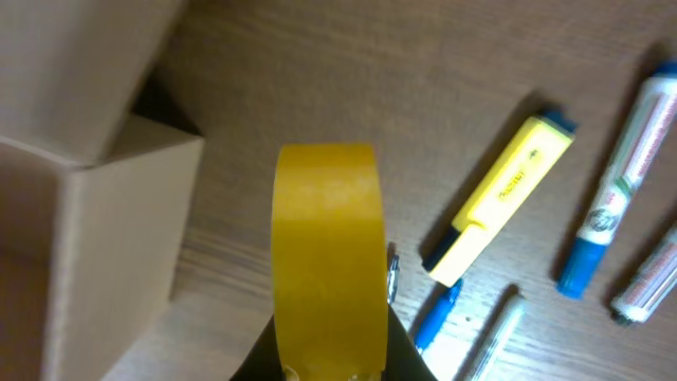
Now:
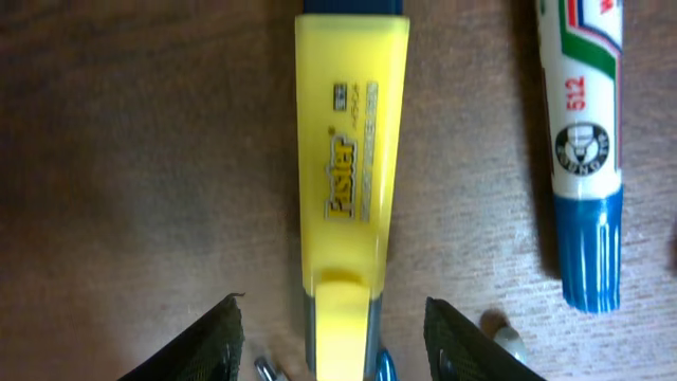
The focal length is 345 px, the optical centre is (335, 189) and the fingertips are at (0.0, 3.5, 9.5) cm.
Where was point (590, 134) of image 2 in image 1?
[607, 216]
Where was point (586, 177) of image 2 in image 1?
[596, 232]
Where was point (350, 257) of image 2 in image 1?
[490, 219]
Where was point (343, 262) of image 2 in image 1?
[485, 220]
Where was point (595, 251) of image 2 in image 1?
[584, 268]
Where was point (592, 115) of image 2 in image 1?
[612, 209]
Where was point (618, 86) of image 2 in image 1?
[626, 203]
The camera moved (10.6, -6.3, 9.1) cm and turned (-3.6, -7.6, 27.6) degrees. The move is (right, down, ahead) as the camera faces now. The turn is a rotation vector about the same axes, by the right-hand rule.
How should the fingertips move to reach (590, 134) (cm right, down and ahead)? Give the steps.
Match in image 1: (607, 216)
Lens distortion: small
Without the rotation = (607, 216) rotated by (3.6, 7.6, -27.6) degrees = (665, 39)
Disparity in y = 39 - 134 = -95 px
Pixels from centre = 39 - 189 = -150 px
Depth = (focal length * move down - pixels from centre * move ahead) / disparity = (345 * (-6.3) - (-150) * 9.1) / (-95) = (-2173.5 - (-1365)) / (-95) = -808.5 / (-95) = 8.5 cm
Right of the camera = (x - centre x) * depth / focal length = (590 - 335) * 8.5 / 345 = 6.3 cm
Down from the camera = (y - centre y) * depth / focal length = (134 - 189) * 8.5 / 345 = -1.4 cm
From the fingertips = (right, down, depth) - fingertips = (6.3, -1.4, 8.5) - (0.0, 3.5, 9.5) = (6.3, -4.9, -1.0) cm
Between the fingers? no
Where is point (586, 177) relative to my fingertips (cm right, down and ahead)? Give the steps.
Match in image 1: (596, 232)
Lens distortion: small
Without the rotation = (596, 232) rotated by (3.6, 7.6, -27.6) degrees = (660, 61)
Disparity in y = 61 - 177 = -116 px
Pixels from centre = 61 - 189 = -128 px
Depth = (focal length * move down - pixels from centre * move ahead) / disparity = (345 * (-6.3) - (-128) * 9.1) / (-116) = (-2173.5 - (-1164.8)) / (-116) = -1008.7 / (-116) = 8.7 cm
Right of the camera = (x - centre x) * depth / focal length = (586 - 335) * 8.7 / 345 = 6.3 cm
Down from the camera = (y - centre y) * depth / focal length = (177 - 189) * 8.7 / 345 = -0.3 cm
From the fingertips = (right, down, depth) - fingertips = (6.3, -0.3, 8.7) - (0.0, 3.5, 9.5) = (6.3, -3.8, -0.8) cm
Between the fingers? no
